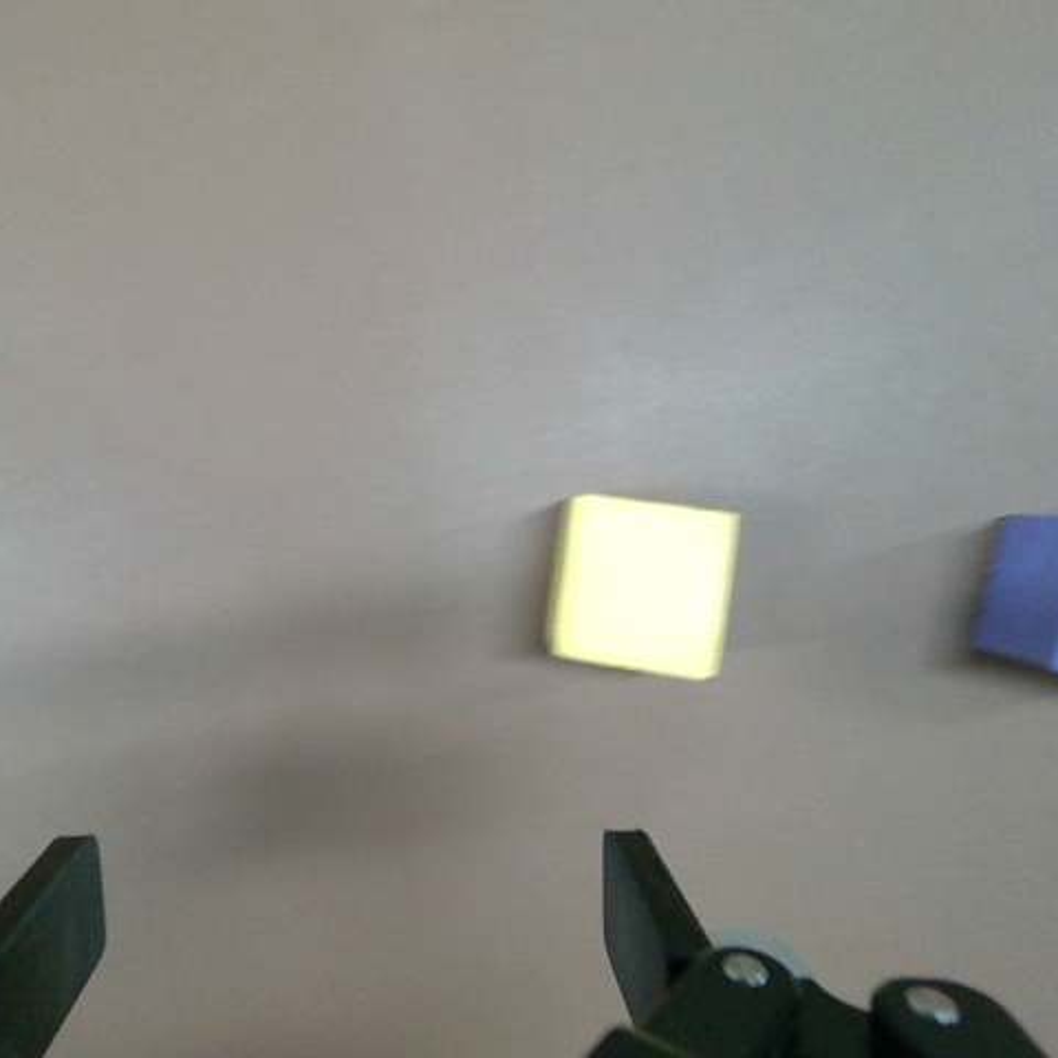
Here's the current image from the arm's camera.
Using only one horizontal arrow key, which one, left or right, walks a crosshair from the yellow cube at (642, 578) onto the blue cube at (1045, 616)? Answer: Right.
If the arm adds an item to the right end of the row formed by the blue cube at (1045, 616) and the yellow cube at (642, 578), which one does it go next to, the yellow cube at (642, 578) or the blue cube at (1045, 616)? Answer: The blue cube.
